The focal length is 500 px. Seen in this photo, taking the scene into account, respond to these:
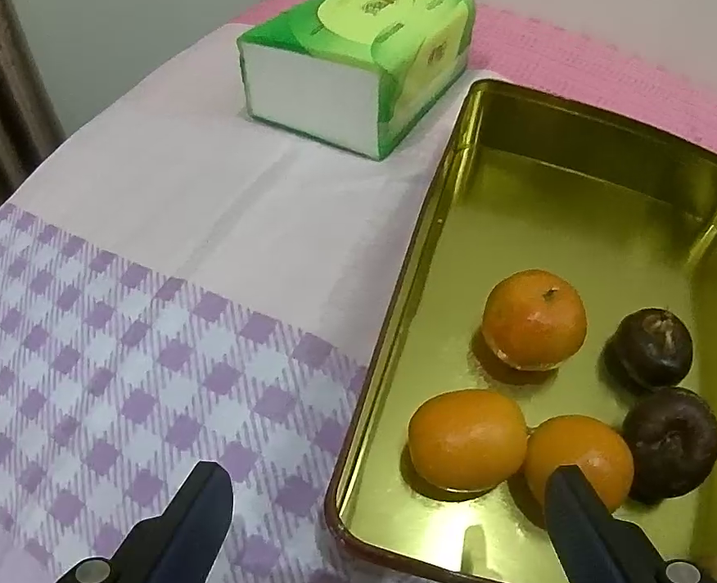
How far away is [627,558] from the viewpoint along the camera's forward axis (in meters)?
0.069

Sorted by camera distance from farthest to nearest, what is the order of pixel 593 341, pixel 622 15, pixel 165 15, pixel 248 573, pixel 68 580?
pixel 165 15 → pixel 622 15 → pixel 593 341 → pixel 248 573 → pixel 68 580

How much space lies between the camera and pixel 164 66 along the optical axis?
35.9 centimetres

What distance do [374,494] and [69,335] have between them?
159mm

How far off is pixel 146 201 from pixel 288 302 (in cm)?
11.3

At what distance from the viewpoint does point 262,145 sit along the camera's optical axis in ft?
0.946

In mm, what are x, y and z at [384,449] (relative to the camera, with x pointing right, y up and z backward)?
(9, -58, -179)

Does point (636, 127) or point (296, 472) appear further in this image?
point (636, 127)

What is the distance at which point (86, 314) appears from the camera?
21.7cm

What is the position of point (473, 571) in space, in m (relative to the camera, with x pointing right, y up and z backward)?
(0.039, -0.097, -0.152)

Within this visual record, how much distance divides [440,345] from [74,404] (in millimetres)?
161

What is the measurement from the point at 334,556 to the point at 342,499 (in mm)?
41

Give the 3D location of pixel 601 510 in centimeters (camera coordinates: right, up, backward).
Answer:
(4.8, -4.3, -8.5)

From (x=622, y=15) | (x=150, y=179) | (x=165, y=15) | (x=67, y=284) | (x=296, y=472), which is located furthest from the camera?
(x=165, y=15)

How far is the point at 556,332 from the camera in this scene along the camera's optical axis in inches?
7.00

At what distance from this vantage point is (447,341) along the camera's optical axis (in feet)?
0.676

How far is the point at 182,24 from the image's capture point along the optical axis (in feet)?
1.973

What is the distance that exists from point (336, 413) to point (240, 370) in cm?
4.3

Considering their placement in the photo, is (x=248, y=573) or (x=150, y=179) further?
(x=150, y=179)

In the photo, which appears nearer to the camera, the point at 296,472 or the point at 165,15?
the point at 296,472

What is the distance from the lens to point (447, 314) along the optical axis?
21.4cm

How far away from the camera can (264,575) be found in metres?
0.151
